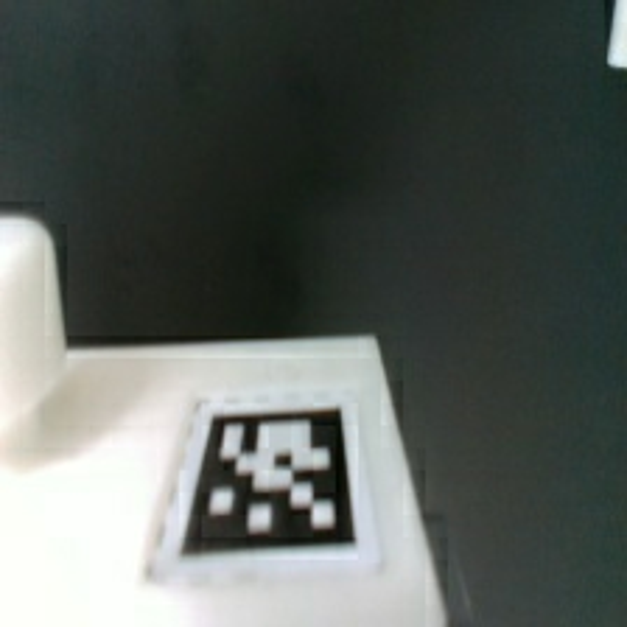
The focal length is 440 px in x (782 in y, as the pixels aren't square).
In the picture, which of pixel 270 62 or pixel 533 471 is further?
pixel 533 471

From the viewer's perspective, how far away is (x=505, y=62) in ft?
0.385

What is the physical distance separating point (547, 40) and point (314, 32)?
6.2 centimetres

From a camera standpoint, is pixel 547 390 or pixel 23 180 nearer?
pixel 23 180

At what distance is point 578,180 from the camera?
0.409 ft

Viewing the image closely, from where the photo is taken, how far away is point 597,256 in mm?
129

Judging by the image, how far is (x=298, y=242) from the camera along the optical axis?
0.121 m

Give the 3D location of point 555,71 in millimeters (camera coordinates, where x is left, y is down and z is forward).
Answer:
(-64, -36, 119)

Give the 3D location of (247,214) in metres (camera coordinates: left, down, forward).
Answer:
(0.019, -0.014, 0.119)

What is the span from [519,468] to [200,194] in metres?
0.107

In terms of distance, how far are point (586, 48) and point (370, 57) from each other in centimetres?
5.8

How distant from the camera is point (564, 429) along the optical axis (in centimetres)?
13.8

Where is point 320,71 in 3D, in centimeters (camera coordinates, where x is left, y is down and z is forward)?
(-0.1, -3.4, 11.4)

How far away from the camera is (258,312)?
0.124 meters

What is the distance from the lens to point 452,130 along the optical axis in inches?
4.69

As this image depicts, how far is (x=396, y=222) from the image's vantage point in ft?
0.402

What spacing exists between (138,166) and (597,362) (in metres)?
0.136

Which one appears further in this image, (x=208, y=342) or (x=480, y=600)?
(x=480, y=600)

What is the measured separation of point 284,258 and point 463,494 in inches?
2.78

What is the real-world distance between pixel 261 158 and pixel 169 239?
2.8 cm

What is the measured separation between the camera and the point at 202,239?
0.391 feet
